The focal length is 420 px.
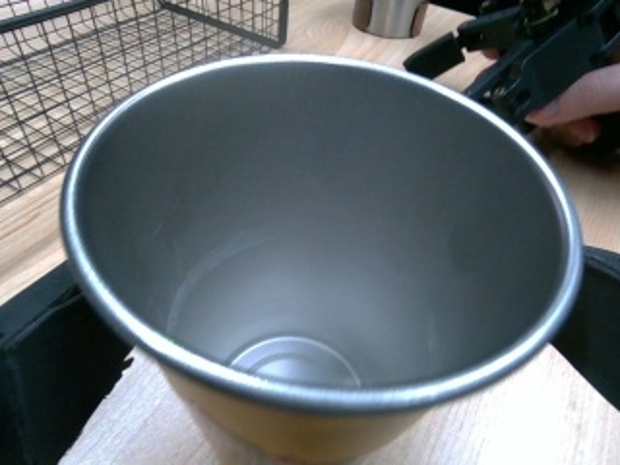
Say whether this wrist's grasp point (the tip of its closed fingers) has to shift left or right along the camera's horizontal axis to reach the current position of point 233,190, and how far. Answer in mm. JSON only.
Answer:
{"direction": "left", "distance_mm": 28}

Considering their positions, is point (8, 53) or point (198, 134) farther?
point (8, 53)

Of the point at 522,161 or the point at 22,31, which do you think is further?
the point at 22,31

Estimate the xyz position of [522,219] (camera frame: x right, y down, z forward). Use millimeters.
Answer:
(36, -2, 72)

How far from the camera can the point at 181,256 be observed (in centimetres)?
9.5

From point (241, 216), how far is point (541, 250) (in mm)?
78

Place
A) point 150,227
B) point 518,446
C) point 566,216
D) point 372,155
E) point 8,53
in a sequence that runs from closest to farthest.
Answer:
point 566,216 → point 150,227 → point 372,155 → point 518,446 → point 8,53

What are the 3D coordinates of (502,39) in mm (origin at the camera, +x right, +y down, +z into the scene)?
(125, -126, 275)

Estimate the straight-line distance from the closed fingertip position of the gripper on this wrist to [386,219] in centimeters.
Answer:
1.7

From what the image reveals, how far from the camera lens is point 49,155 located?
235 mm

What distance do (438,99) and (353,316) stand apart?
3.20 inches

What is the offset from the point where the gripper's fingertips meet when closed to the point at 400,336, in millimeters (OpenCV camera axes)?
(19, 23, 11)

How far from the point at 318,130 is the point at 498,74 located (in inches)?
6.53

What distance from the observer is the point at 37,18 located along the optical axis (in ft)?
0.590

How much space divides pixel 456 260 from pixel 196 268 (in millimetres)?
62

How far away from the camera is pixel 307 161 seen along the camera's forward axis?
113mm

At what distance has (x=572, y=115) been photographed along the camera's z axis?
238 millimetres

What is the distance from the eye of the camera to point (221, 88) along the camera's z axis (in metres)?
0.087

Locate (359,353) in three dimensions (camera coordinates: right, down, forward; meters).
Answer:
(0.017, 0.042, 0.146)

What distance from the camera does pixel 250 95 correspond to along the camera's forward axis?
98 mm

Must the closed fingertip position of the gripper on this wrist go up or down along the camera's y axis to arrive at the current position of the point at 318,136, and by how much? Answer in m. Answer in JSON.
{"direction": "up", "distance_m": 0.032}

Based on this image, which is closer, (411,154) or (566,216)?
(566,216)

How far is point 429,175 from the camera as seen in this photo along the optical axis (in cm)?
10.2

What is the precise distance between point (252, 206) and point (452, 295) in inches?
2.27

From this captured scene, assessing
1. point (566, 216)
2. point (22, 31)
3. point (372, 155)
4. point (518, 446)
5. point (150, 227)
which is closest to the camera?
point (566, 216)

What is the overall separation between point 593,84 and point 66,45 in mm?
365

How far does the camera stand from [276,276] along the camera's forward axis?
0.428 ft
